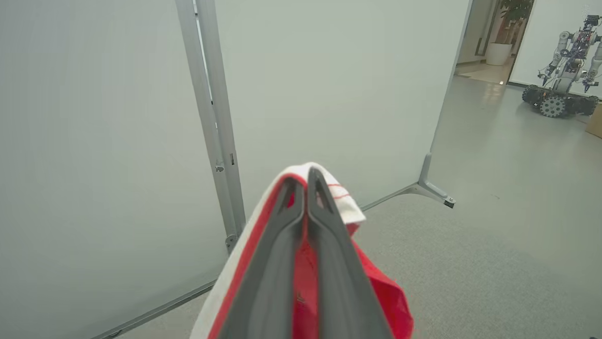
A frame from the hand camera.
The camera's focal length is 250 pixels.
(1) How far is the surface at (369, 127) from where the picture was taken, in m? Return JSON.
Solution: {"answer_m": 0.921}
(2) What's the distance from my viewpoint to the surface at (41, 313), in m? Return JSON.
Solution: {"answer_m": 0.562}
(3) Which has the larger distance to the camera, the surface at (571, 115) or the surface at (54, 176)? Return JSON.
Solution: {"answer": "surface at (571, 115)"}
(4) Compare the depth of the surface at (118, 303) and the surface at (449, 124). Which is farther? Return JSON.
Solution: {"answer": "surface at (449, 124)"}
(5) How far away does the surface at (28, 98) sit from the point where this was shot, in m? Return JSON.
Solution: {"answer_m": 0.392}
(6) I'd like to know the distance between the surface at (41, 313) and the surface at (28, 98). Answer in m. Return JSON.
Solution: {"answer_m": 0.529}
